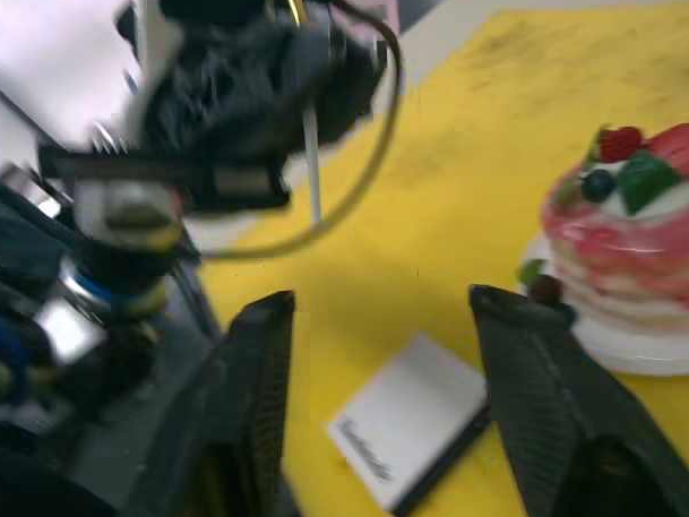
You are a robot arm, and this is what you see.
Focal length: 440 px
### For this photo, is the point at 168,282 or the point at 149,28 closer to the camera?
point at 149,28

### Please identify which of the point at 145,27 and the point at 634,189 is nearest the camera.
point at 145,27

### For this image, determine the depth of the point at 429,343. Use cm. Number only.
27.8

### Please estimate how far the point at 429,343 lies from the point at 149,28. Use cm. Number only.
22.0

